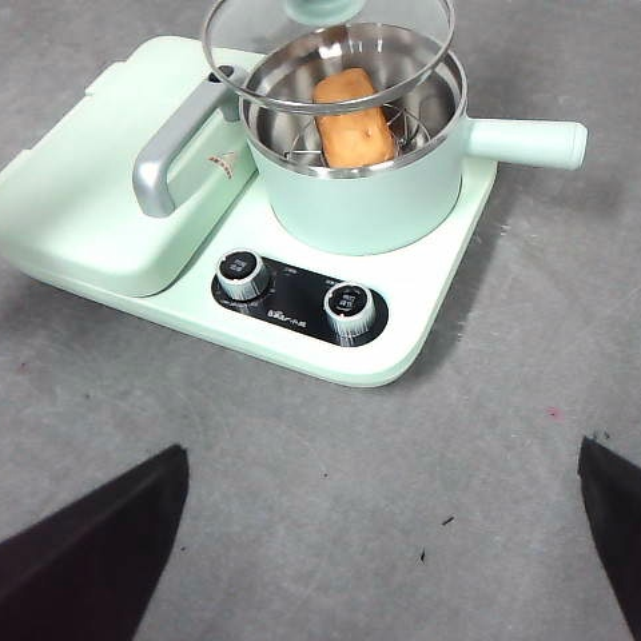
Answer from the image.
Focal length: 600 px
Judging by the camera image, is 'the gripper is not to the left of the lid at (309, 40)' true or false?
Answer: true
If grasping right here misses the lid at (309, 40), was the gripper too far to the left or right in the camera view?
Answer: right
